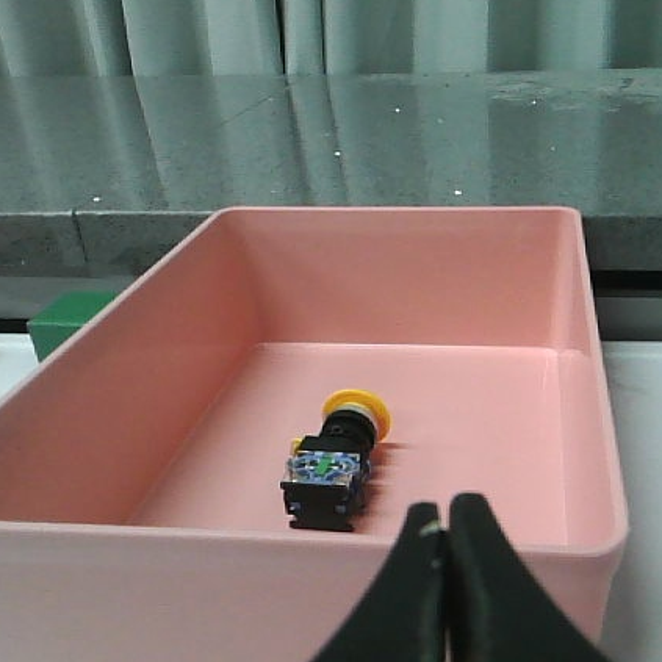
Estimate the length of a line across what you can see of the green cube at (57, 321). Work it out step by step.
Real size ~ 5.3 cm
Endpoints: (32, 343), (93, 291)
Size in pixels = sqrt((93 - 32)**2 + (343 - 291)**2) = 80 px
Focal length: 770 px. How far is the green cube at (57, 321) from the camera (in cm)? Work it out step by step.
Distance = focal length * real size / size in pixels = 770 * 5.3 / 80 = 51.0 cm
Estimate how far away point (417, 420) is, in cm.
46.1
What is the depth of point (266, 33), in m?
1.070
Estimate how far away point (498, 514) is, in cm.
38.5
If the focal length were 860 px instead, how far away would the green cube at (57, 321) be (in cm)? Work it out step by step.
Distance = focal length * real size / size in pixels = 860 * 5.3 / 80 = 57.0 cm
